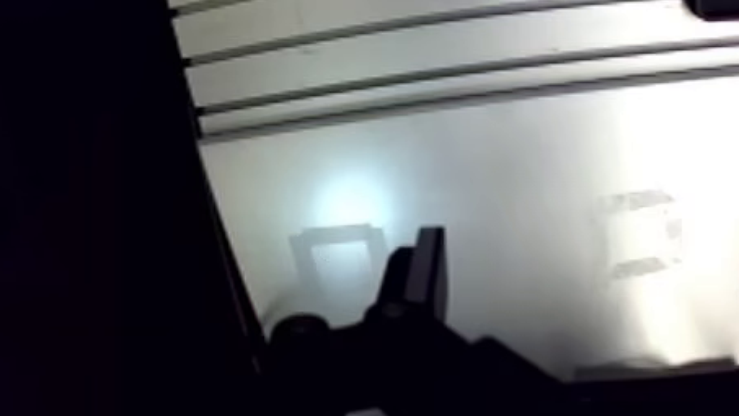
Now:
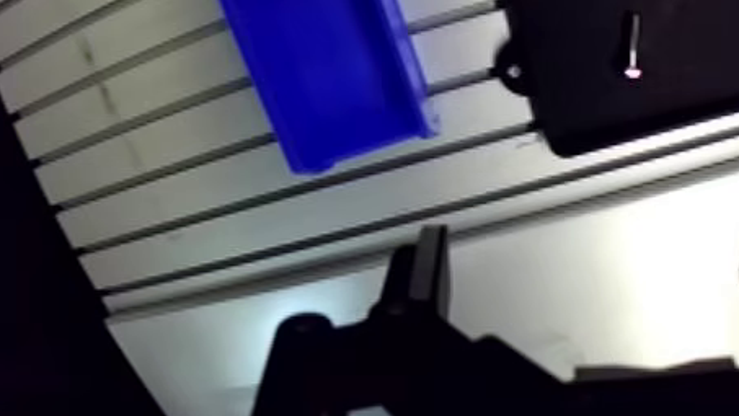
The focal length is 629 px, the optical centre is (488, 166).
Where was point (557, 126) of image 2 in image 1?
out of view
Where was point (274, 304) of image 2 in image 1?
[394, 132]
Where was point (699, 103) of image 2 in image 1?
out of view
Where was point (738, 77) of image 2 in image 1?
out of view
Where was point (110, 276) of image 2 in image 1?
[215, 93]
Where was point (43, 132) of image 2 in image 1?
out of view
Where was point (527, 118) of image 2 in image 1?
out of view
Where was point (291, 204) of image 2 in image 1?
[445, 30]
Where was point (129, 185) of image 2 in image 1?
out of view
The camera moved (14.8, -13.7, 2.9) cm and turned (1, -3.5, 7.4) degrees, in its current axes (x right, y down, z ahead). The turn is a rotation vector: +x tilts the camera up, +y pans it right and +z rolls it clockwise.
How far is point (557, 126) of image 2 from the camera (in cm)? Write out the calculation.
Same point in image 1: out of view, so can't triangulate
Estimated depth ≈ 48.4 cm
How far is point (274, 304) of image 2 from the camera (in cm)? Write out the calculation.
Same point in image 1: (394, 132)
Lens distortion: too large to triangulate
Estimated depth ≈ 53.4 cm
